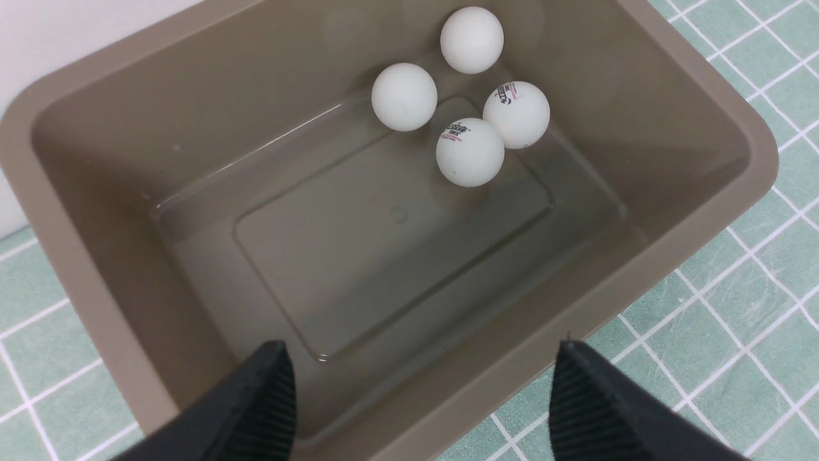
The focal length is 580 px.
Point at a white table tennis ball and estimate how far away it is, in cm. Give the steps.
Pixel: (405, 91)
Edge pixels: (404, 63), (404, 130)
Size in pixels = 130 − 63 = 67 px
Real size ≈ 3.9 cm
Distance from the camera = focal length × real size / size in pixels = 580 × 3.9 / 67 = 33.8 cm
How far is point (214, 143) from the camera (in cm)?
32.6
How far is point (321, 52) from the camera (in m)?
0.325
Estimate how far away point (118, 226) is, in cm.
28.0
